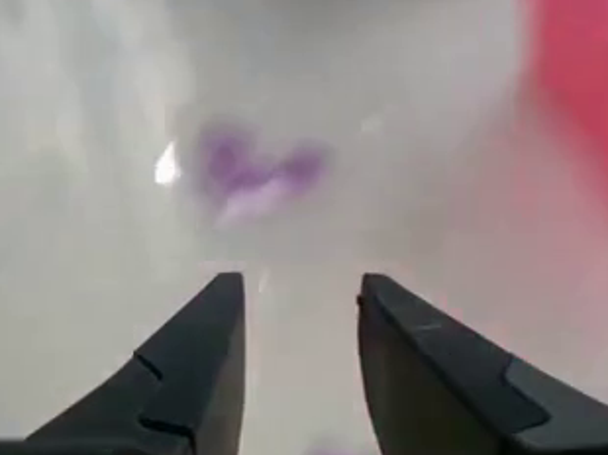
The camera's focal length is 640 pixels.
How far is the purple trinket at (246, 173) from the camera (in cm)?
29.2
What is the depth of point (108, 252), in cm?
27.3
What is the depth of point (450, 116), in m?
0.268
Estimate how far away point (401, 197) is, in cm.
25.5
